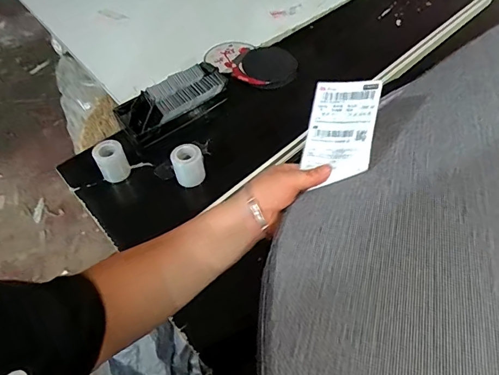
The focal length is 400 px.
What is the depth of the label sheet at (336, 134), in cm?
44.4
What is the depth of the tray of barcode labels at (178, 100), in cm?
85.3
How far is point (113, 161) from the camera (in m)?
0.75
